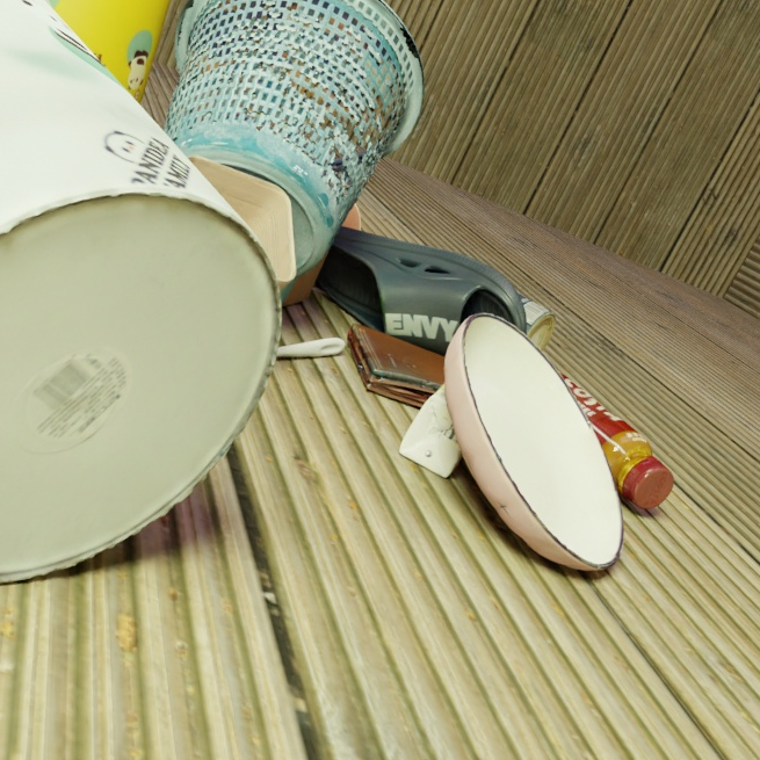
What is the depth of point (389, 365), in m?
0.925
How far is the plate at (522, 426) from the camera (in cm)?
73.8
